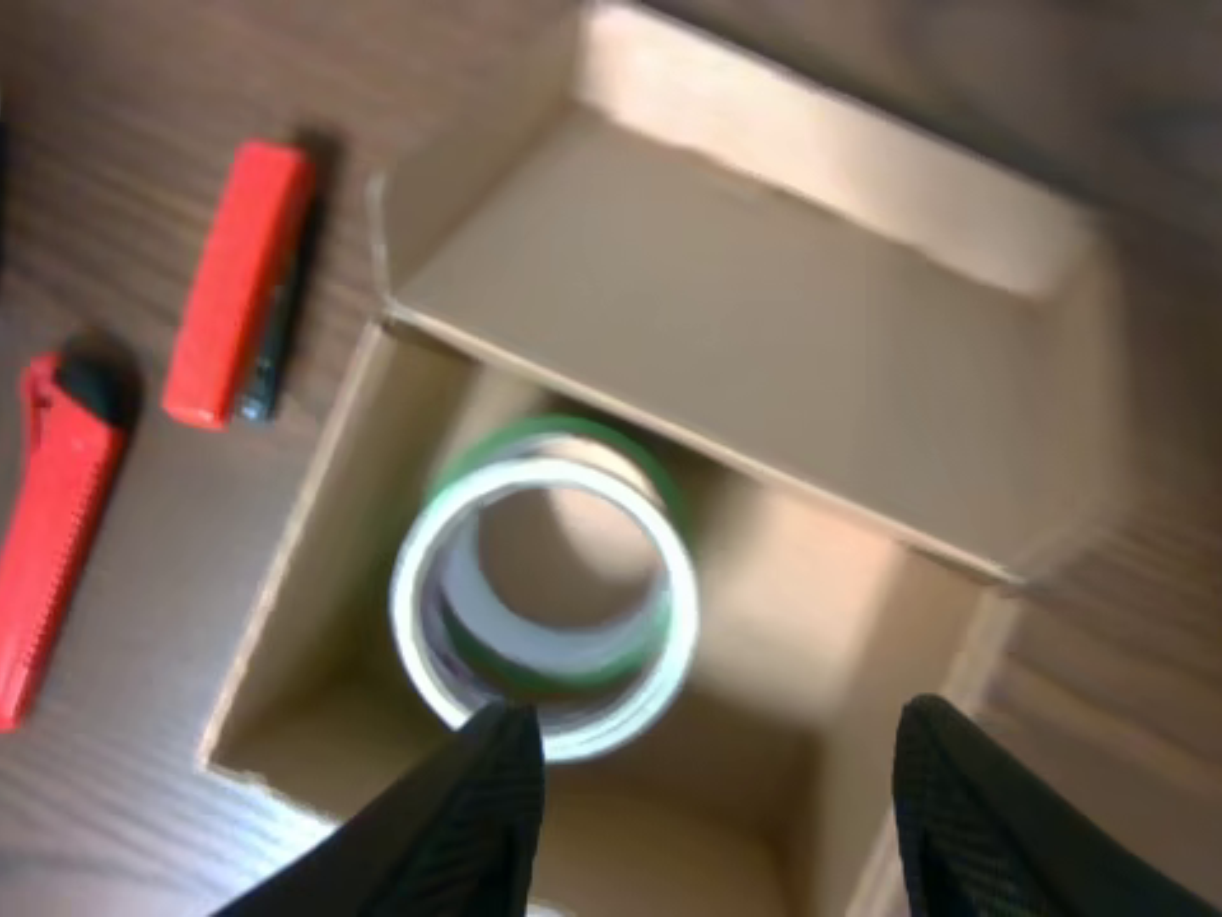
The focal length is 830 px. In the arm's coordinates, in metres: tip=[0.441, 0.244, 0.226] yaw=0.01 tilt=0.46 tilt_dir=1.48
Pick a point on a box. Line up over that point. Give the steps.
Box: pixel (698, 258)
Where the gripper would land: (691, 584)
Gap right in the image: about 0.002 m
Gap up in the image: about 0.105 m
Image right, in the arm's axes = (cos(yaw), sin(yaw)) = (cos(0.01), sin(0.01)) = (1.000, 0.010)
Image up, in the arm's axes = (-sin(yaw), cos(yaw)) = (-0.010, 1.000)
Move = gap right * image right + gap up * image up = 0.002 * (1.000, 0.010) + 0.105 * (-0.010, 1.000) = (0.001, 0.105) m
New position = tip + move = (0.441, 0.244) + (0.001, 0.105) = (0.442, 0.349) m
Length of the move = sqrt(0.001^2 + 0.105^2) = 0.105 m
Lined up to begin with (within 0.02 m)? 0.105 >= 0.02, so no
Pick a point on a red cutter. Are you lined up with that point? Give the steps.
Red cutter: pixel (75, 390)
Where the gripper would land: (691, 584)
Gap right in the image: about -0.228 m
Gap up in the image: about 0.062 m
Image right, in the arm's axes = (cos(yaw), sin(yaw)) = (cos(0.01), sin(0.01)) = (1.000, 0.010)
Image up, in the arm's axes = (-sin(yaw), cos(yaw)) = (-0.010, 1.000)
Move = gap right * image right + gap up * image up = -0.228 * (1.000, 0.010) + 0.062 * (-0.010, 1.000) = (-0.229, 0.060) m
New position = tip + move = (0.441, 0.244) + (-0.229, 0.060) = (0.212, 0.304) m
Length of the move = sqrt((-0.229)^2 + 0.060^2) = 0.237 m
Lined up (within 0.02 m)? 0.237 >= 0.02, so no
